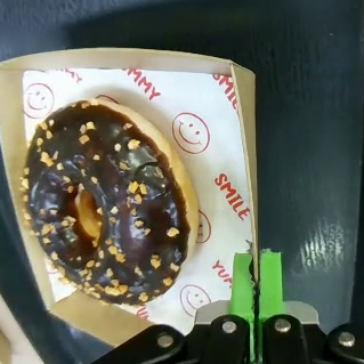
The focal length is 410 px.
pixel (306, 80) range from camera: 7.8 in.
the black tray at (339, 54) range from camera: 7.4 in.
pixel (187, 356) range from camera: 3.9 in.
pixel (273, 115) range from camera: 8.4 in.
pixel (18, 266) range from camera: 12.3 in.
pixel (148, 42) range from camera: 8.2 in.
